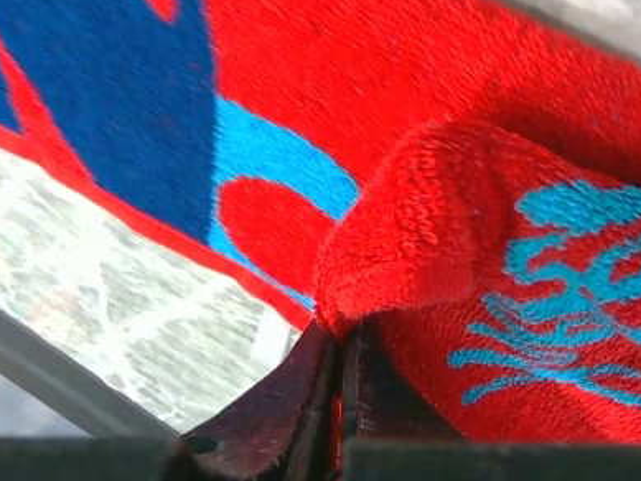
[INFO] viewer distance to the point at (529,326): 4.9 inches
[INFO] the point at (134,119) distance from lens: 7.3 inches
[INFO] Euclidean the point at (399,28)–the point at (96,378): 13.4 inches
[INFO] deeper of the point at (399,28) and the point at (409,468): the point at (399,28)
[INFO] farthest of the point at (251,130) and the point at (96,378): the point at (96,378)
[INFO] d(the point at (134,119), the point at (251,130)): 1.7 inches
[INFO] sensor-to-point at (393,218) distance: 4.3 inches
